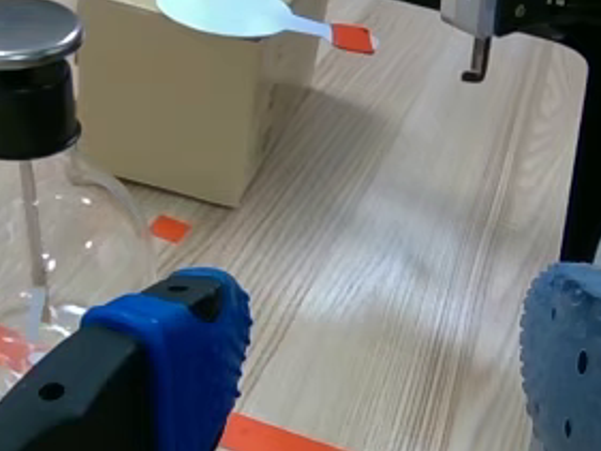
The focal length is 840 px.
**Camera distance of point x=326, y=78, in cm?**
Close to 61.8 cm.

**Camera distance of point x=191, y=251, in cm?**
Close to 44.1 cm.

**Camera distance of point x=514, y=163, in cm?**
Close to 56.1 cm.

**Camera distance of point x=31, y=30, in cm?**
Close to 27.8 cm.

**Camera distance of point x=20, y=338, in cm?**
Close to 31.7 cm.

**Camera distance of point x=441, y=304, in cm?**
Close to 43.4 cm.

